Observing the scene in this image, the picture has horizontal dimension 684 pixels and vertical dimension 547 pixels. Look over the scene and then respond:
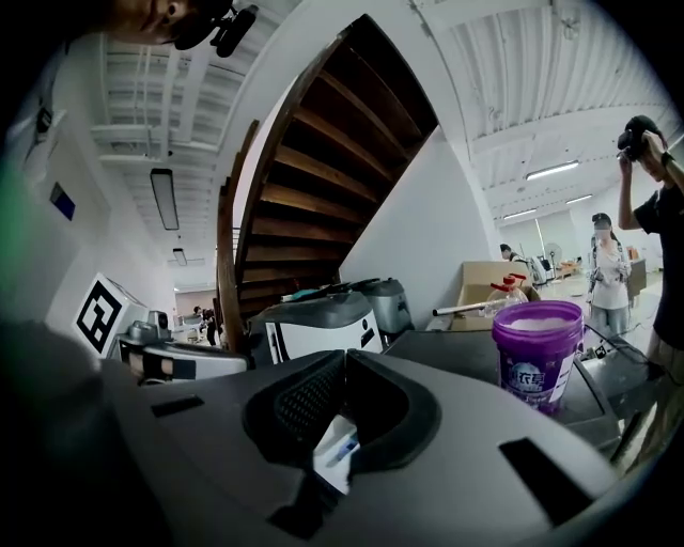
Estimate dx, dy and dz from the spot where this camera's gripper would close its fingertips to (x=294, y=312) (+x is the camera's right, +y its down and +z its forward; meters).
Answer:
(-0.223, 0.126, 0.573)

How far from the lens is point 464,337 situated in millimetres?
506

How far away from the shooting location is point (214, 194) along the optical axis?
169.7 cm

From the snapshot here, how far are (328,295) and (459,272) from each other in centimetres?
125.2

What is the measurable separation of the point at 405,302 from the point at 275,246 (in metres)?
1.324

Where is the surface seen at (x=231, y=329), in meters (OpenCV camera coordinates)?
(-1.070, 0.536, 1.268)

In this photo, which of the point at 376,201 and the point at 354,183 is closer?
the point at 354,183

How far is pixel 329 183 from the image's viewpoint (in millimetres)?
1197

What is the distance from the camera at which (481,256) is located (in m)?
1.188

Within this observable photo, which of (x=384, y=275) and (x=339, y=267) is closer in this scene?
(x=384, y=275)

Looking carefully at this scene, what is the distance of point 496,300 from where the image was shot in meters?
0.690

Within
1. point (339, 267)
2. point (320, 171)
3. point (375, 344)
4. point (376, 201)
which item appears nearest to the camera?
point (375, 344)

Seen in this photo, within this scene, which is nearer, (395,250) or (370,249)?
(395,250)

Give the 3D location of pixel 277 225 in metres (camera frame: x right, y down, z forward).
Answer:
(-0.581, -0.384, 1.264)

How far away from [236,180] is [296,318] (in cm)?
127.8

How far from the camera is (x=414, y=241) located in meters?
1.554

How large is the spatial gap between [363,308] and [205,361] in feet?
2.424

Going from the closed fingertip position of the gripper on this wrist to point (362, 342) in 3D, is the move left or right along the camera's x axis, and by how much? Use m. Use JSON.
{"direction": "right", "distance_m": 0.080}

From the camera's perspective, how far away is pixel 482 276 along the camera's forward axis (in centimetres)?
109.5

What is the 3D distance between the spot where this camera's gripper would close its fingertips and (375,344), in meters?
0.789

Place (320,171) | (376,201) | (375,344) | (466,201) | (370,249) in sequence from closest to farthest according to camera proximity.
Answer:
(375,344)
(320,171)
(466,201)
(376,201)
(370,249)

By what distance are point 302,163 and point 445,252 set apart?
1413 mm

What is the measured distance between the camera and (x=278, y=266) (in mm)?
1690

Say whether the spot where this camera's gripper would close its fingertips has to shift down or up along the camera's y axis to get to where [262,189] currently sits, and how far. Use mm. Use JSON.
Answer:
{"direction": "up", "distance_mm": 581}

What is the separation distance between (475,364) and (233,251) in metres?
1.894

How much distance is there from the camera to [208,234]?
2716 millimetres

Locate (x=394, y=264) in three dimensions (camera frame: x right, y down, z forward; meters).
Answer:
(0.520, -0.081, 1.710)
